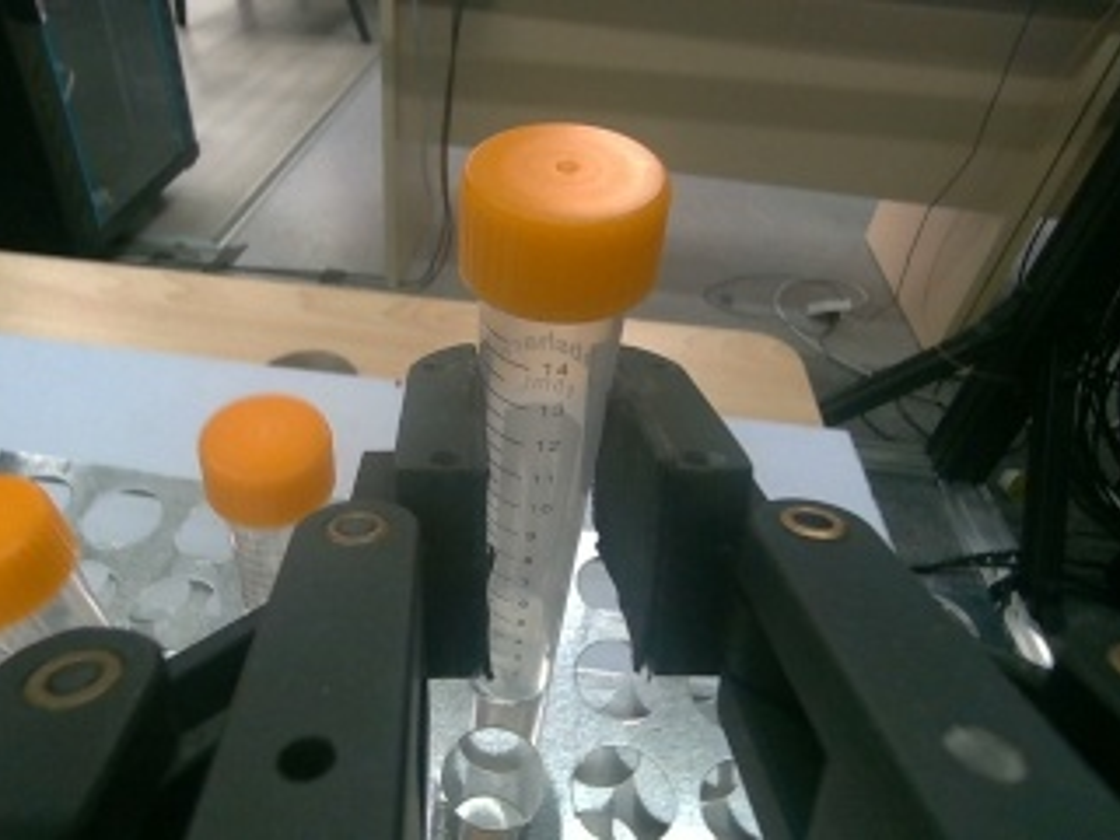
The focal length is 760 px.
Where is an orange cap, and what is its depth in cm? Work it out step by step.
Location: (267, 435)
Edges: (201, 462), (330, 462)
Span in the image = 330 - 201 = 129 px
Actual span ≈ 2.0 cm
Depth = focal length × actual span / span in the image = 760 × 2.0 / 129 = 11.8 cm
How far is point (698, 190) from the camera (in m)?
2.191
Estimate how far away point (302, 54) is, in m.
2.934
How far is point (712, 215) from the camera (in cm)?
206.6
